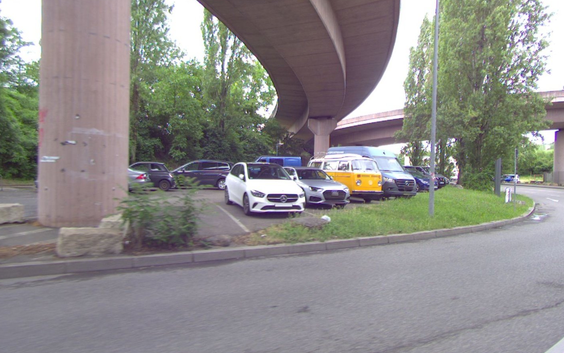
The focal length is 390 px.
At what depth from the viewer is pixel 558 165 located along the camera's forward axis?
63.4 m

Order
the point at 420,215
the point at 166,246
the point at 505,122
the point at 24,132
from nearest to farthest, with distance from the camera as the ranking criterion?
1. the point at 166,246
2. the point at 420,215
3. the point at 24,132
4. the point at 505,122

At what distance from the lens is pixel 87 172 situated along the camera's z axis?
8.94m

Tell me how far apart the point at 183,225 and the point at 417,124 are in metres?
58.9

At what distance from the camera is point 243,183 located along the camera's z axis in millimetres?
12018

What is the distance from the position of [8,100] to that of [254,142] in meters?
26.6

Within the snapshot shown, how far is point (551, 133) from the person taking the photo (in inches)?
2528

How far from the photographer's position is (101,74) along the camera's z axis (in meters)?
9.08

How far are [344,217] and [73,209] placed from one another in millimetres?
6910

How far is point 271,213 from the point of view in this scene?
11.7 meters

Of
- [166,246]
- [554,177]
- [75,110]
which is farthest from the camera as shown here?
[554,177]

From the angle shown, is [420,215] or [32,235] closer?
[32,235]

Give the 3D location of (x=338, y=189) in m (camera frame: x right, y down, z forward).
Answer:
(2.00, 0.43, 14.06)

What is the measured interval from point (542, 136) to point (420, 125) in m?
24.5

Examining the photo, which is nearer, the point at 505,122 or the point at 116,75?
the point at 116,75

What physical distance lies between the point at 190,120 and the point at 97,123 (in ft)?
84.9

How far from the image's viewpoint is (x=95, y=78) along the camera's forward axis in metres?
8.96

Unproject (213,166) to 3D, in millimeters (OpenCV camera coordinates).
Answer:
(-4089, -558, 23397)

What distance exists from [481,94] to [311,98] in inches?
654

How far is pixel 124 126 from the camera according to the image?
32.5 ft

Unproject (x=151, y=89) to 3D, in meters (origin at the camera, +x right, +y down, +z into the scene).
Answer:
(-12.15, -7.80, 36.57)

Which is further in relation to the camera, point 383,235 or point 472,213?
point 472,213

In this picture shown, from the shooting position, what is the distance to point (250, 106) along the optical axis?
168 feet
